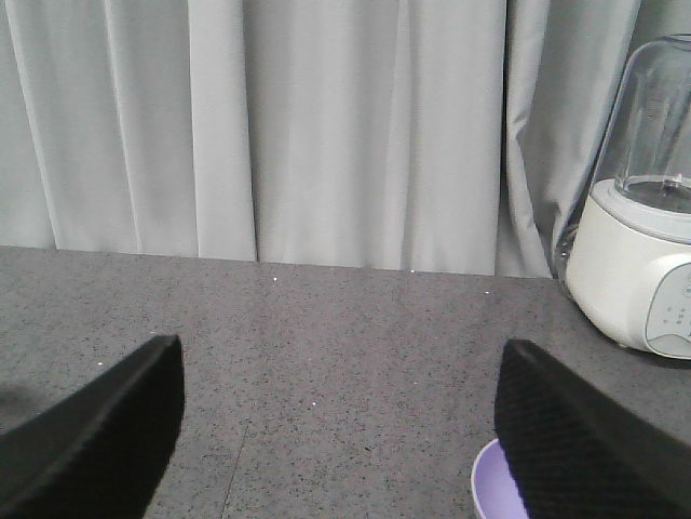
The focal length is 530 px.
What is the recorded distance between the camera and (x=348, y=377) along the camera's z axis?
1.982ft

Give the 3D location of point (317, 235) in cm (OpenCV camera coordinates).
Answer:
(-4.0, -1.1, 83.0)

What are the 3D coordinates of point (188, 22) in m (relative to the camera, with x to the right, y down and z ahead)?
(-0.204, -0.289, 0.704)

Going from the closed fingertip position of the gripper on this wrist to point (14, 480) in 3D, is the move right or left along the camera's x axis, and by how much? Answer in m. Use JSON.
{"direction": "left", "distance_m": 0.039}

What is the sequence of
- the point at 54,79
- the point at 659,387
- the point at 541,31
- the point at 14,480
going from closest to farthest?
the point at 14,480 < the point at 659,387 < the point at 541,31 < the point at 54,79

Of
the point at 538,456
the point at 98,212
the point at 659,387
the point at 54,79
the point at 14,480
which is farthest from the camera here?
the point at 98,212

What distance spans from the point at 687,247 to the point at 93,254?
809mm

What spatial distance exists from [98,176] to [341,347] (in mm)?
461

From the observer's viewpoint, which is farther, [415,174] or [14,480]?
[415,174]

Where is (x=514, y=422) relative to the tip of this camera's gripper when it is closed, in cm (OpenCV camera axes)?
(3.3, 0.5, -1.6)

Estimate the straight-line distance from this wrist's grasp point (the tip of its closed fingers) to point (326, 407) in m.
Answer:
0.466

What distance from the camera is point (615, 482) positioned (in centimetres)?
7.1

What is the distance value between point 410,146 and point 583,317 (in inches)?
13.13

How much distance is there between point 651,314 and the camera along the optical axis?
1.973 ft

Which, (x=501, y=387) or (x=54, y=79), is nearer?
(x=501, y=387)

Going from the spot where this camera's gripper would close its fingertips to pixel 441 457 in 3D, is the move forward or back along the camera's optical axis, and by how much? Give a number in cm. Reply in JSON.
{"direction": "forward", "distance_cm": 38.8}

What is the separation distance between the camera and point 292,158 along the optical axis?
791 mm

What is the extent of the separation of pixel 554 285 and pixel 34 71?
31.28 inches

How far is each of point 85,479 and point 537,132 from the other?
785 millimetres

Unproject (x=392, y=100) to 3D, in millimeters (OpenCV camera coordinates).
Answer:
(67, -197, 736)

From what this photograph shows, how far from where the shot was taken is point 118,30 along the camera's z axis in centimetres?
69.2

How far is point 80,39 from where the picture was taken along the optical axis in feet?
2.376

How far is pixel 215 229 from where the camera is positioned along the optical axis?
32.34 inches

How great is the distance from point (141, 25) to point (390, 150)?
369 millimetres

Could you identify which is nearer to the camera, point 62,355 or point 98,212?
point 62,355

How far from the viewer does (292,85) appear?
0.745 meters

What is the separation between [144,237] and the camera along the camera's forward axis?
840 mm
